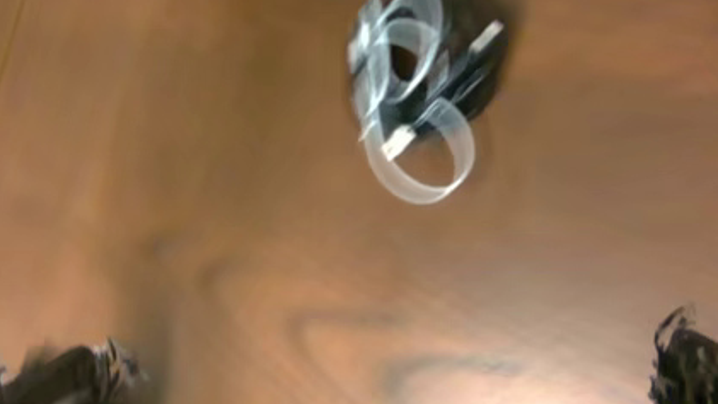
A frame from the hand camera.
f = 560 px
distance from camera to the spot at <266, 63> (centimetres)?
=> Approximately 48.6 centimetres
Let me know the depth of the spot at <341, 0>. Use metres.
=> Approximately 0.443 metres
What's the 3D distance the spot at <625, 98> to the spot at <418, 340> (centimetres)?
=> Approximately 19.4 centimetres
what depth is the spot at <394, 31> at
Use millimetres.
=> Approximately 363 millimetres
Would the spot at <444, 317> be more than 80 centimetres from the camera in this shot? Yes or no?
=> No
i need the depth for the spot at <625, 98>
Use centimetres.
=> Approximately 30.8 centimetres
